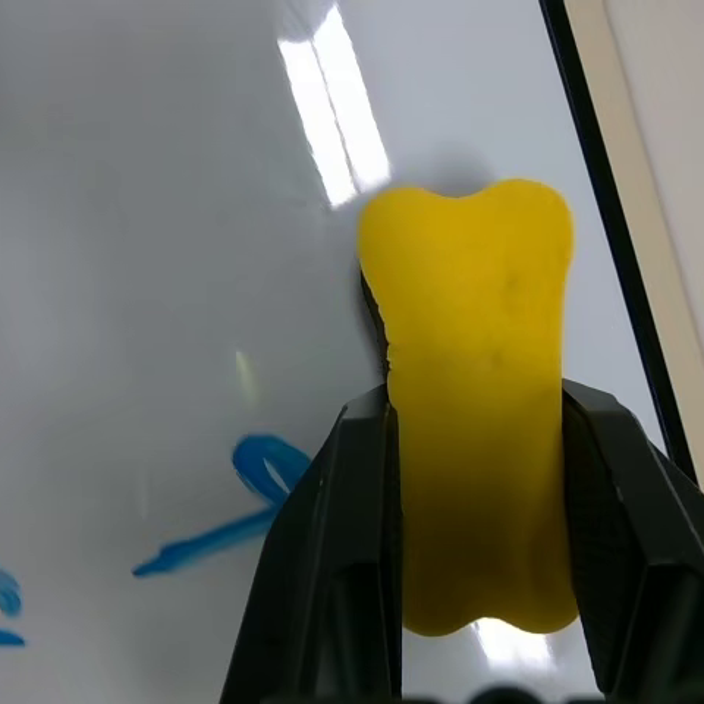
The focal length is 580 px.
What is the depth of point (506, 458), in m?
0.085
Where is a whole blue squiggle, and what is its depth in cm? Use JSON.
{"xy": [258, 453], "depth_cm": 11.2}
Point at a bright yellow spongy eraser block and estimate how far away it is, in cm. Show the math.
Pixel: (464, 272)
Edges: (463, 196), (475, 617)
Size in the image = sqrt((475 - 463)^2 + (617 - 196)^2) = 421 px
Physical size ≈ 6.6 cm
Distance = focal length * physical size / size in the image = 580 * 6.6 / 421 = 9.1 cm
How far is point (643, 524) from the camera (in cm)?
6.4
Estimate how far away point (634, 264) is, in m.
0.117
